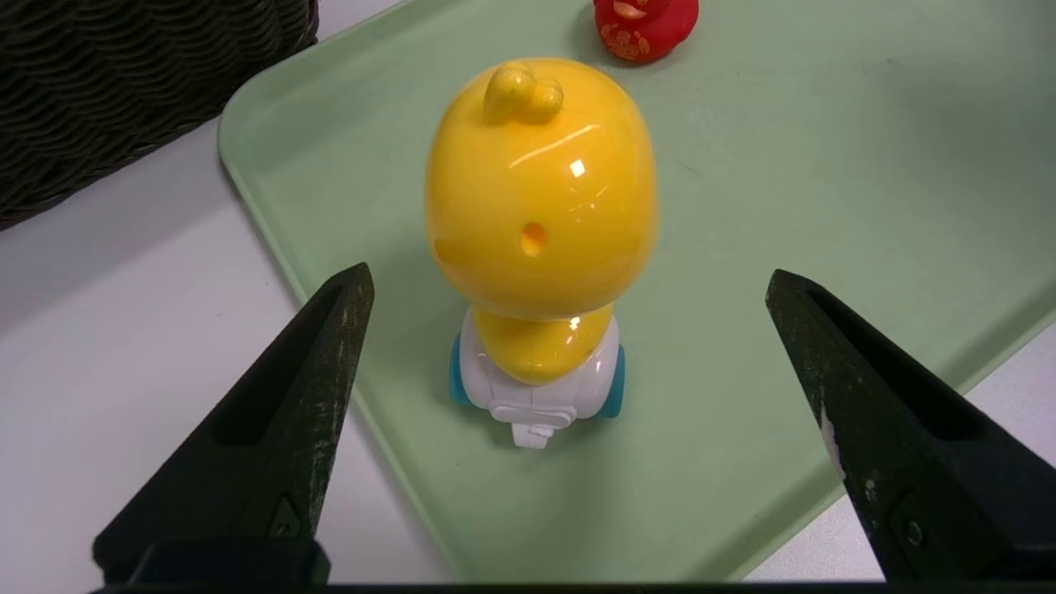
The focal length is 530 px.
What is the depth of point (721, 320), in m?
0.196
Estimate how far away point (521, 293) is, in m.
0.100
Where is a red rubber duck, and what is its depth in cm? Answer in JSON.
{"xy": [643, 25], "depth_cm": 22.0}
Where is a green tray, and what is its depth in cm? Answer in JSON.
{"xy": [852, 116], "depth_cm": 22.7}
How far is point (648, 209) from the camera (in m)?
0.100
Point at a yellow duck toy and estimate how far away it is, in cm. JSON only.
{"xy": [540, 176], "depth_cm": 8.7}
